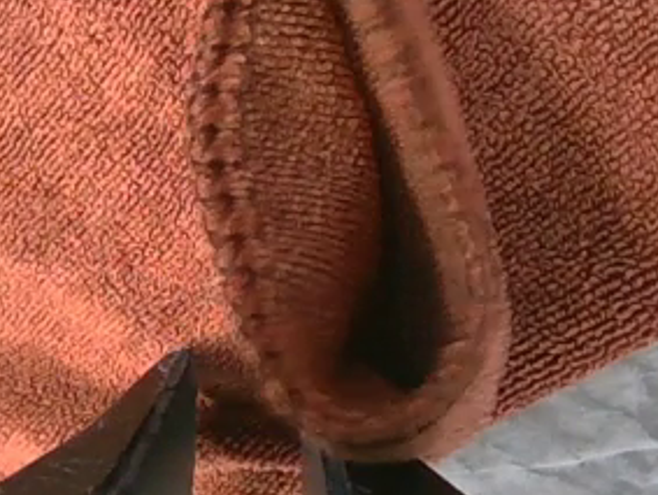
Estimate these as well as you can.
How much further away from here is pixel (119, 175) than pixel (263, 96)?

3.1 centimeters

Estimate how far from the lens pixel (398, 445) is.

10.6 centimeters

please estimate depth for pixel (428, 256)

11.9 centimeters

Can you see whether pixel (56, 293) or pixel (296, 126) is farther from the camera?

pixel (56, 293)

Tell me the distance from the viewpoint to pixel (26, 19).

14.0 centimeters

Tell me the distance between pixel (56, 293) and pixel (26, 19).

4.8 centimeters

